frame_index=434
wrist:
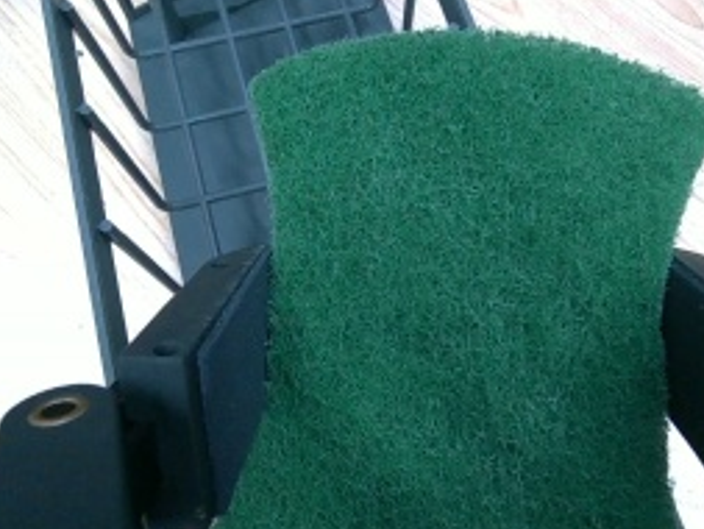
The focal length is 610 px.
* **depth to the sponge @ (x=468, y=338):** 0.084 metres
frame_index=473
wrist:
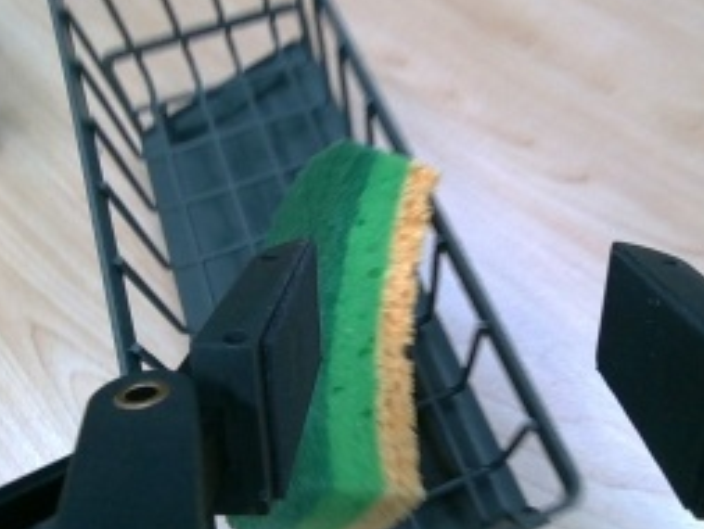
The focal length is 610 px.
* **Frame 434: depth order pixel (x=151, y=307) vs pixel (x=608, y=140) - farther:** pixel (x=151, y=307)
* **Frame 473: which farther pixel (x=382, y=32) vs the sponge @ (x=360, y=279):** pixel (x=382, y=32)
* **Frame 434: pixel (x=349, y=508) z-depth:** 0.086 metres
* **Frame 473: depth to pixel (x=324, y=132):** 0.266 metres
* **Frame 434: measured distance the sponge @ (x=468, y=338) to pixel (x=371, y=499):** 0.026 metres
